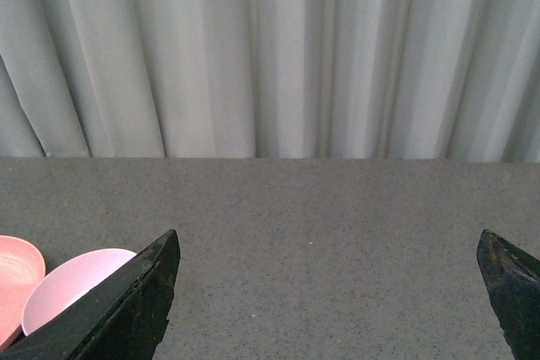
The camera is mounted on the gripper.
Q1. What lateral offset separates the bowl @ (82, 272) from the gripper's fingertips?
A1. Left: 0.246 m.

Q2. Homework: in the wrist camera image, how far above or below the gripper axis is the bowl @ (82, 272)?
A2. Down: 0.250 m.

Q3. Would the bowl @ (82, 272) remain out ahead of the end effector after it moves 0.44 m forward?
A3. No.

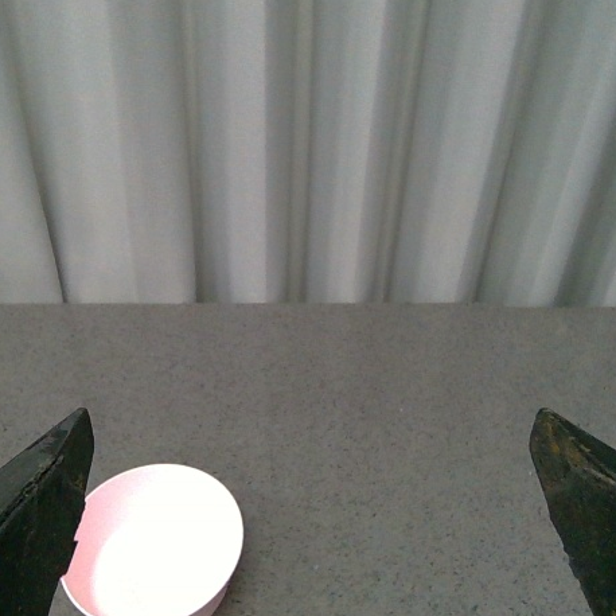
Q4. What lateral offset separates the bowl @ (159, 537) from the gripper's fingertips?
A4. Left: 0.083 m.

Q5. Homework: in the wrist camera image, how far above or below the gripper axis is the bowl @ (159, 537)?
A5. Down: 0.288 m.

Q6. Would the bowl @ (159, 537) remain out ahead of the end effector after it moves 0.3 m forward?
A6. No.

